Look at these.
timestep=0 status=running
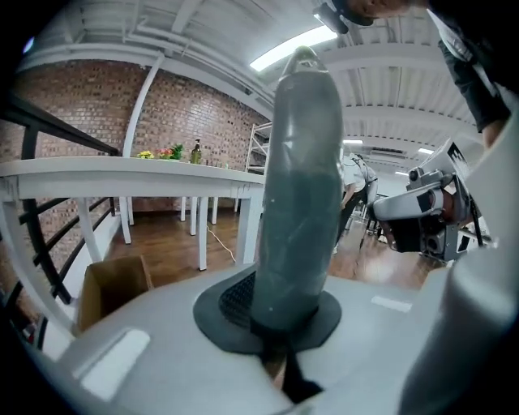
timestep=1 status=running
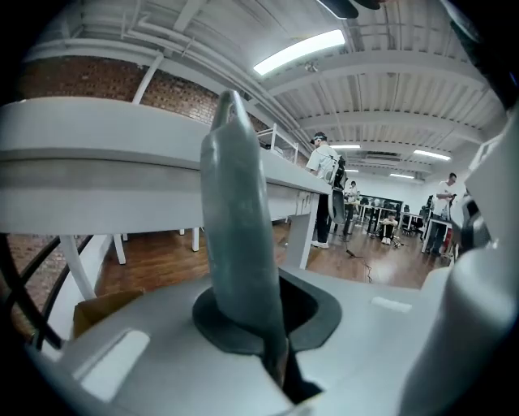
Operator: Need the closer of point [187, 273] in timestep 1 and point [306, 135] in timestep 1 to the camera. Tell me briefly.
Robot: Point [187, 273] in timestep 1 sits closer.
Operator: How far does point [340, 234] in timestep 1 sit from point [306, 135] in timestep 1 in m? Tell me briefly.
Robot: Estimated: 2.83 metres.
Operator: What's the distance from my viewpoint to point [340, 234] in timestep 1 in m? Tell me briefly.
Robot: Close to 2.38 metres.
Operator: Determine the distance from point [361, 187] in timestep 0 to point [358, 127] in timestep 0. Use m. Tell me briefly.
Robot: Around 3.17 metres.
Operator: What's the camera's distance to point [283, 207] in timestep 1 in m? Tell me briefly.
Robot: 0.19 metres from the camera.
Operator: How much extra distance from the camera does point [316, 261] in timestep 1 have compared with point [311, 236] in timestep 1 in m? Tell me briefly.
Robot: Looks like 0.96 metres.
